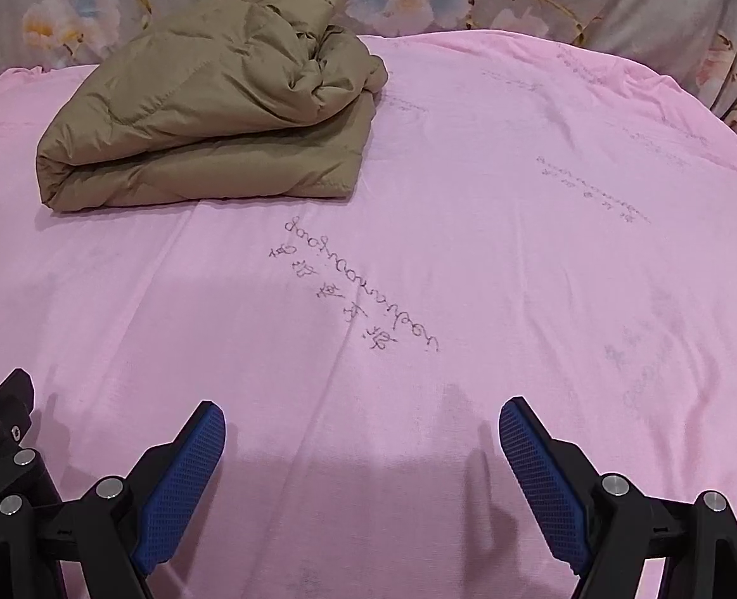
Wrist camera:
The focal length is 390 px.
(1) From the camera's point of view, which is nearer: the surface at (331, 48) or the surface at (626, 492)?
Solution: The surface at (626, 492)
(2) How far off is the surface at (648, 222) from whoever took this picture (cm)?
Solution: About 23.5 centimetres
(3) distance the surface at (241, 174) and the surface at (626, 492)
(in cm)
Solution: About 23.2 centimetres
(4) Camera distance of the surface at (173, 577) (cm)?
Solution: About 9.1 centimetres
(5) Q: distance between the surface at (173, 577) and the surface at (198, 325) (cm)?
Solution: About 10.7 centimetres
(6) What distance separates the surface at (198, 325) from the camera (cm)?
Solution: About 16.4 centimetres
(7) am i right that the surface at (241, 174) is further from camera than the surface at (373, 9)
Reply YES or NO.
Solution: NO
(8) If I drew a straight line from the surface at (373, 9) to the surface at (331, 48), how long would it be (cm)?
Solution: About 42.2 centimetres
